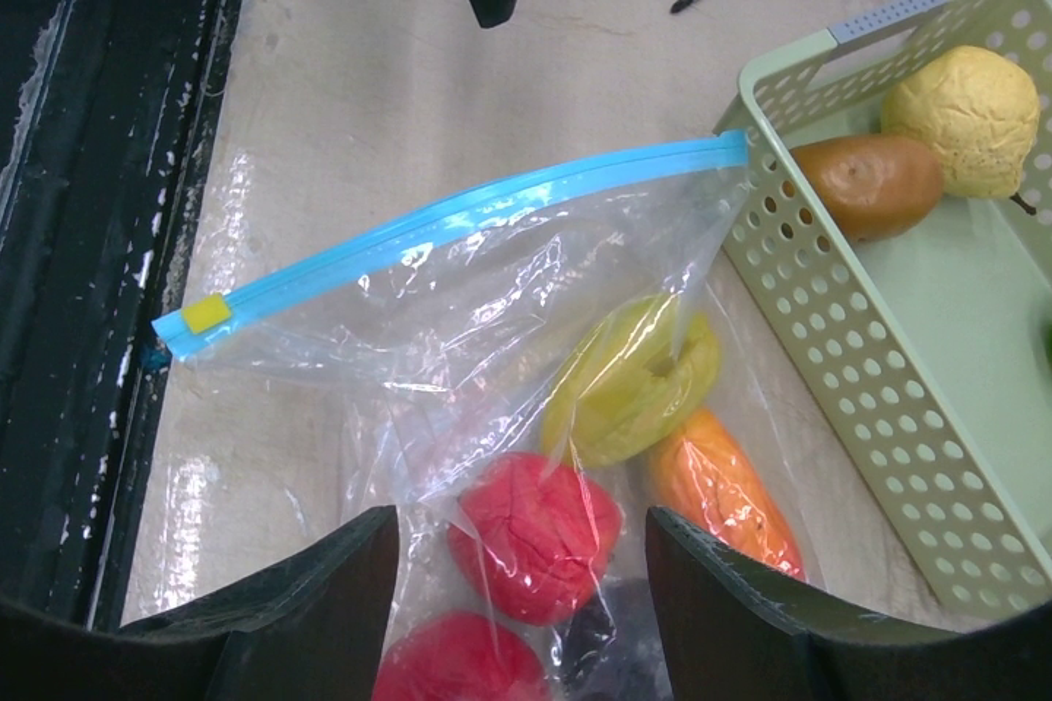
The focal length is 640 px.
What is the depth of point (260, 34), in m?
0.329
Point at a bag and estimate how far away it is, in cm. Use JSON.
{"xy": [509, 329], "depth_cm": 24.3}
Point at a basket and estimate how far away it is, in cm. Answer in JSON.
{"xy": [995, 438], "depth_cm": 35.5}
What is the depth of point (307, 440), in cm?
28.5
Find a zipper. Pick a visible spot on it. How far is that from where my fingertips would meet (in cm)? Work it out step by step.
Where the fingertips would meet: pixel (521, 515), depth ~ 14.6 cm
Zipper: pixel (509, 197), depth ~ 22.4 cm
Forward = object depth - fingertip depth = 22.4 - 14.6 = 7.8 cm
Right of the fingertips ~ -0.6 cm
Down from the fingertips ~ -9.3 cm
Distance = sqrt(forward**2 + right**2 + down**2) = sqrt(7.8**2 + (-0.6)**2 + (-9.3)**2) = 12.2 cm
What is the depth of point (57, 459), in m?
0.259
